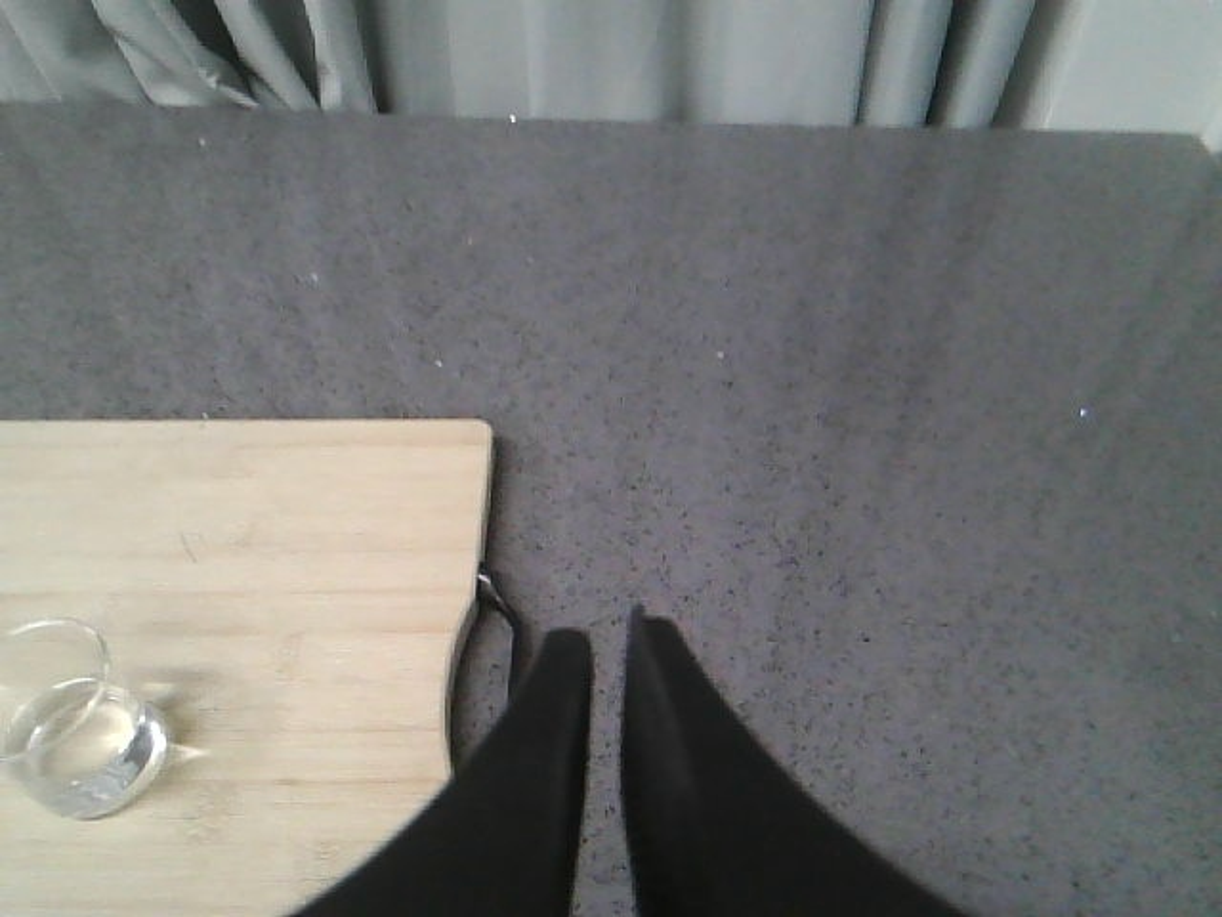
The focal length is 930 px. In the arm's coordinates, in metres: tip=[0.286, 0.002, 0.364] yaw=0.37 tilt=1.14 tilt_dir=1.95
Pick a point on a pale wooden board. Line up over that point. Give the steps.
Pale wooden board: pixel (273, 572)
Going straight down, the gripper lands: below the picture
Gap right in the picture ≈ -0.150 m
Gap up in the picture ≈ 0.181 m
Picture right, in the arm's axes = (cos(yaw), sin(yaw)) = (cos(0.37), sin(0.37)) = (0.932, 0.362)
Picture up, in the arm's axes = (-sin(yaw), cos(yaw)) = (-0.362, 0.932)
Move = gap right * picture right + gap up * picture up = -0.150 * (0.932, 0.362) + 0.181 * (-0.362, 0.932) = (-0.205, 0.114) m
New position = tip + move = (0.286, 0.002) + (-0.205, 0.114) = (0.081, 0.116) m
Length of the move = sqrt((-0.205)^2 + 0.114^2) = 0.235 m
Lined up before moving (within 0.02 m)? 0.235 >= 0.02, so no
